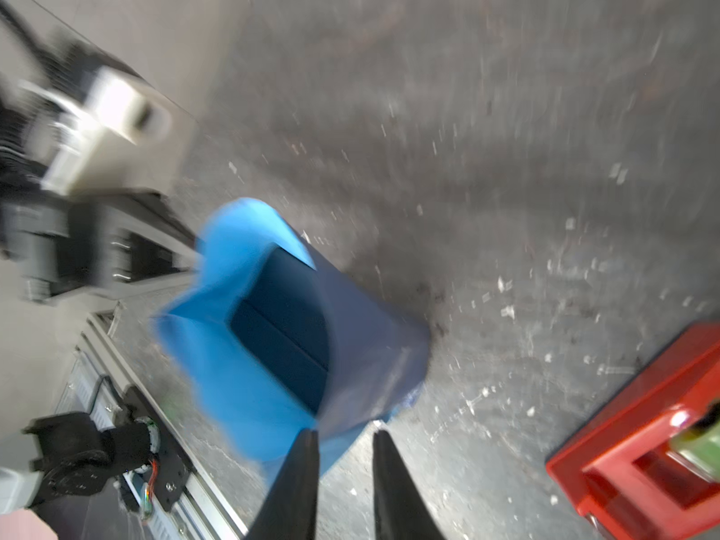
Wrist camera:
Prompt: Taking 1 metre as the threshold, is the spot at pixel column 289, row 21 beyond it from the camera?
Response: No

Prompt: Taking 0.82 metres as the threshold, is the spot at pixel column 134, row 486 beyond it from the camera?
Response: No

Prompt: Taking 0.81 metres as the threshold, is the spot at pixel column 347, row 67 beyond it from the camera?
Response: No

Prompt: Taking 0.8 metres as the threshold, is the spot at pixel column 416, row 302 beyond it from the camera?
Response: No

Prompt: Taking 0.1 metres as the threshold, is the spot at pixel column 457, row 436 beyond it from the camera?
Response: Yes

